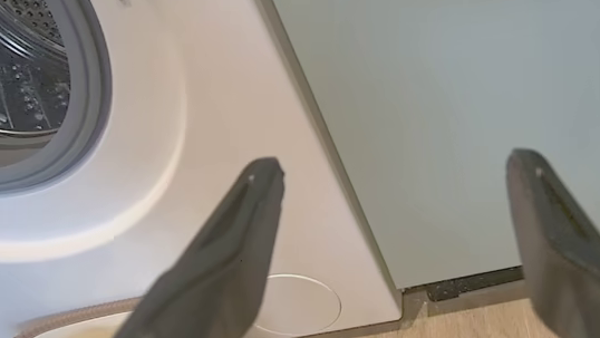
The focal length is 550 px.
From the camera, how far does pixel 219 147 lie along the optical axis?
1.545ft

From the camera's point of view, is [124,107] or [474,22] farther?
[124,107]

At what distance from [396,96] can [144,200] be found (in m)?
0.26

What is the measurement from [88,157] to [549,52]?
408 mm

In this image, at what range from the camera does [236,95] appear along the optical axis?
0.43 metres

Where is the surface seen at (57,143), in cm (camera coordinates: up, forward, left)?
(2.4, 51.5, 21.0)

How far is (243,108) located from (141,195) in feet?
0.52

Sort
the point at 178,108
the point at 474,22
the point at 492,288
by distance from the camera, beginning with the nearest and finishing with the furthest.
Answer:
the point at 474,22
the point at 178,108
the point at 492,288

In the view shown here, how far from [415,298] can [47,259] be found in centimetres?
38.3

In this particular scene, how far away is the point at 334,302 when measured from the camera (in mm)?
596

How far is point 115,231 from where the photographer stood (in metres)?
0.56

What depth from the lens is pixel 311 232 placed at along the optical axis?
52.9cm

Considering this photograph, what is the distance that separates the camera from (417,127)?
0.43m

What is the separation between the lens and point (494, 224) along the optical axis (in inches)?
19.55

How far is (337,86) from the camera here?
1.366 ft

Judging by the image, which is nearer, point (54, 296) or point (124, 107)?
point (124, 107)

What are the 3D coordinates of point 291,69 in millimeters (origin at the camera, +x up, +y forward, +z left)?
(76, 421, 7)

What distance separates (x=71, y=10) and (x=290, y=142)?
191mm

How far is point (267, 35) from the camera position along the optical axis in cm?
39.6

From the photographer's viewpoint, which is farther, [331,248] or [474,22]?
[331,248]

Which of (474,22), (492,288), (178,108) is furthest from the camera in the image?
(492,288)

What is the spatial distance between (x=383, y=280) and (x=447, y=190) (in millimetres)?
142

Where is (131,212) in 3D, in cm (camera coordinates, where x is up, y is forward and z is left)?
(-3.9, 55.0, 15.6)
